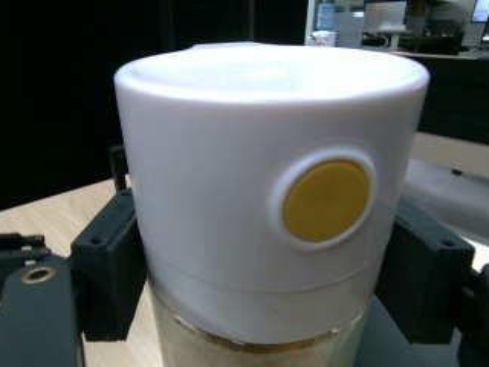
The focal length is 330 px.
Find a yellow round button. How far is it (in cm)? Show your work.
Position in the image: (326, 201)
Opposite edges: (294, 234), (361, 166)
Apparent size = sqrt((361 - 294)**2 + (234 - 166)**2) = 95 px
Physical size ~ 1.4 cm
Depth = focal length * physical size / apparent size = 330 * 1.4 / 95 = 4.9 cm
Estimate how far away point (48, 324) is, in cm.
5.4
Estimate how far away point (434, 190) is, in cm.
189.9
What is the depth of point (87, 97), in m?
1.293
